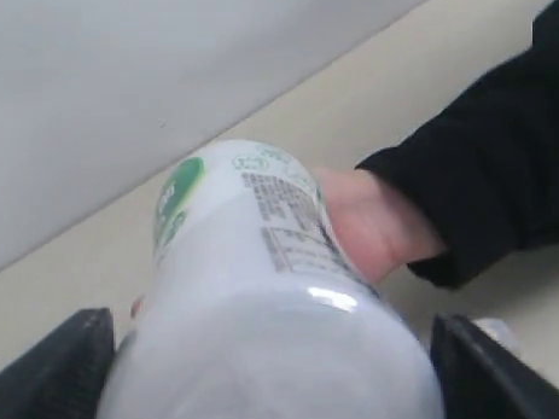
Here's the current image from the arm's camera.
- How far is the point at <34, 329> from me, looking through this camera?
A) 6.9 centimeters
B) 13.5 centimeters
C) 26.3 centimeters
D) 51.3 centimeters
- D
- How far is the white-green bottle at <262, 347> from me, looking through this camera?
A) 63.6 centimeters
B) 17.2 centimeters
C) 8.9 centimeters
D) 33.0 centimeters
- C
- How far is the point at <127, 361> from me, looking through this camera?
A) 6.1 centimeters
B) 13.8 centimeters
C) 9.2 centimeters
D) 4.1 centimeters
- C
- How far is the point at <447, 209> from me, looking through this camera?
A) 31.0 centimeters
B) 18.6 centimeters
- A
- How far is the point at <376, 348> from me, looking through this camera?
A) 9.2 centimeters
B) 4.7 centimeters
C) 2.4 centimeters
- A
